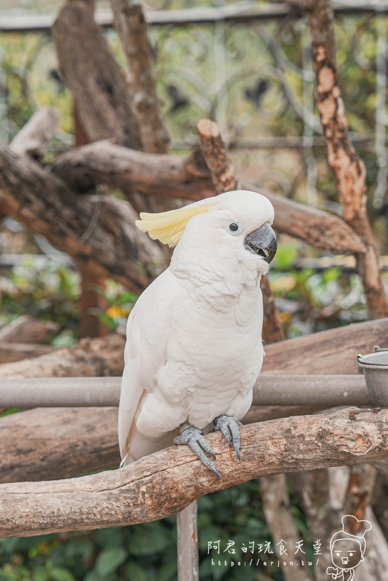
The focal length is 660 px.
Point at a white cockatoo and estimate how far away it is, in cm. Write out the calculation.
Pixel: (198, 328)
Edges: (165, 446), (232, 193)
Apparent span = √((232 − 165)² + (446 − 193)²) = 262 px
Actual span ≈ 34.3 cm
Depth = focal length × actual span / apparent span = 660 × 34.3 / 262 = 86.4 cm
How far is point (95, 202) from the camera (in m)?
1.66
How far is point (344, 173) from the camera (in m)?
1.28
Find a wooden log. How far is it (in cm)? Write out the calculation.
Pixel: (193, 187)
Edges: (60, 155), (360, 241)
Apparent span = √((360 − 60)² + (241 − 155)²) = 312 px
Actual span ≈ 62.5 cm
Depth = focal length × actual span / apparent span = 660 × 62.5 / 312 = 132.2 cm
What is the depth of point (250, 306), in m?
0.85
